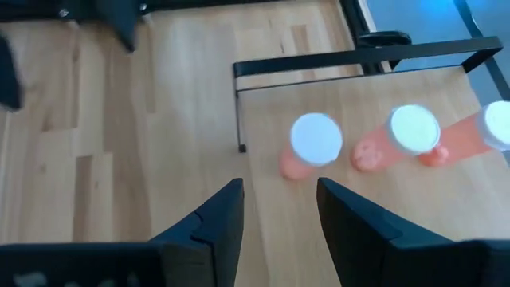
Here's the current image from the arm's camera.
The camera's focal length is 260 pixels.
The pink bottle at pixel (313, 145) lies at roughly 13 cm from the camera.
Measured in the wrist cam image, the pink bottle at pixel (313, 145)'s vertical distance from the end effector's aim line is 1 cm up.
